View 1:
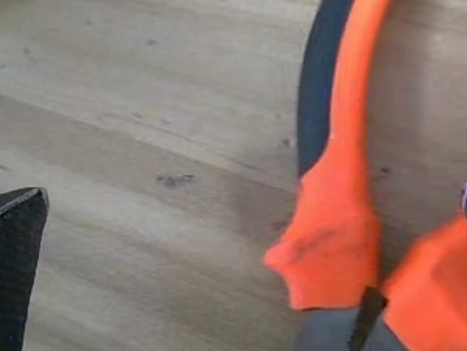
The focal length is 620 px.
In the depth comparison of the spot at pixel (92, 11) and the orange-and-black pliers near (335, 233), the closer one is the orange-and-black pliers near (335, 233).
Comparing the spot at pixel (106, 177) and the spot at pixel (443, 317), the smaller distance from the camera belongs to the spot at pixel (443, 317).
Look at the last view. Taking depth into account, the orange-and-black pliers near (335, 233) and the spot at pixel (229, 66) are 48 mm apart.
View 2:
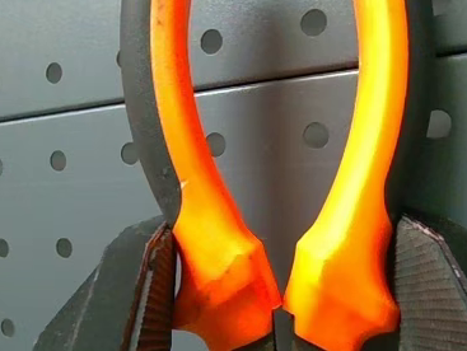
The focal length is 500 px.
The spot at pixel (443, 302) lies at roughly 71 mm from the camera.
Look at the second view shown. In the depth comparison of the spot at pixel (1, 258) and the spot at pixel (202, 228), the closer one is the spot at pixel (202, 228).
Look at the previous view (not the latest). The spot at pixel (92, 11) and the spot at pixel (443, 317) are 106 mm apart.
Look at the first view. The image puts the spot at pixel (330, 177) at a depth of 118 mm.
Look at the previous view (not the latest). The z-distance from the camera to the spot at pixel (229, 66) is 141 mm.
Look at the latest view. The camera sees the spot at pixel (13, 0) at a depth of 150 mm.
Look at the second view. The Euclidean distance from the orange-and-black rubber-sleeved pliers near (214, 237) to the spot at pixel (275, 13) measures 58 mm.
